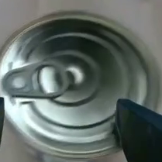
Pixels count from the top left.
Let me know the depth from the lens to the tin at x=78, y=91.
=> Close to 12.5 centimetres.
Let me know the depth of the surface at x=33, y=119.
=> Close to 11.5 centimetres.
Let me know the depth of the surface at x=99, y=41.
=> Close to 13.5 centimetres.
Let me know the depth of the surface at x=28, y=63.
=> Close to 12.7 centimetres.
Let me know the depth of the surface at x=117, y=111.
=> Close to 11.0 centimetres.
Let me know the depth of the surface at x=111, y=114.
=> Close to 12.1 centimetres.
